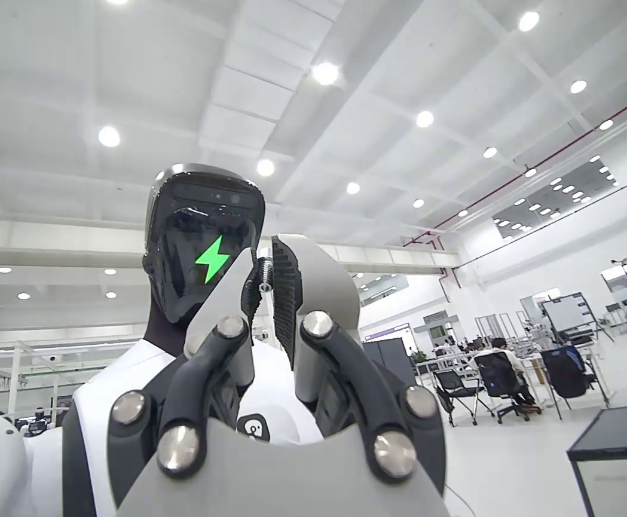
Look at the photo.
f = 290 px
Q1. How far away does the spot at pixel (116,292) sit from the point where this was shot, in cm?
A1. 537.5 cm

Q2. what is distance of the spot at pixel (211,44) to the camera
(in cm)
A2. 284.7 cm

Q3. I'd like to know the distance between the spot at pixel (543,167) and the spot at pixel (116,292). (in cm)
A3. 919.8 cm

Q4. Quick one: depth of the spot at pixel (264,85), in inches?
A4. 131.2 in

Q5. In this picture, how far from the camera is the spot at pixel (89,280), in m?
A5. 4.733 m

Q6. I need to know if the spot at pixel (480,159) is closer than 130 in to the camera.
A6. Nope

